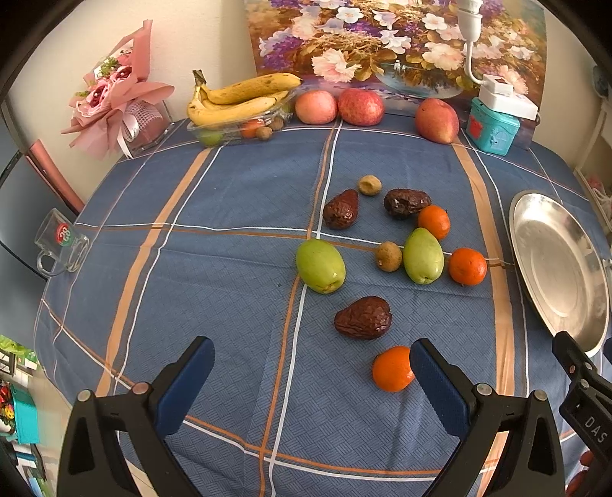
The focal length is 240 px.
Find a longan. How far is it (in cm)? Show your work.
Pixel: (389, 256)
Edges: (387, 241), (389, 272)
Size in pixels = sqrt((389 - 387)^2 + (272 - 241)^2) = 31 px
Physical size ≈ 2.7 cm
Depth = focal length * physical size / size in pixels = 240 * 2.7 / 31 = 20.9 cm
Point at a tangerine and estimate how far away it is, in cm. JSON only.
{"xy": [467, 267], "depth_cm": 16.8}
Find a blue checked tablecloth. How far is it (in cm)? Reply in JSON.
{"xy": [230, 199], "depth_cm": 27.6}
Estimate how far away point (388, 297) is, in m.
0.195
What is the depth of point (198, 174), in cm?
31.8
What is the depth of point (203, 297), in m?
0.216
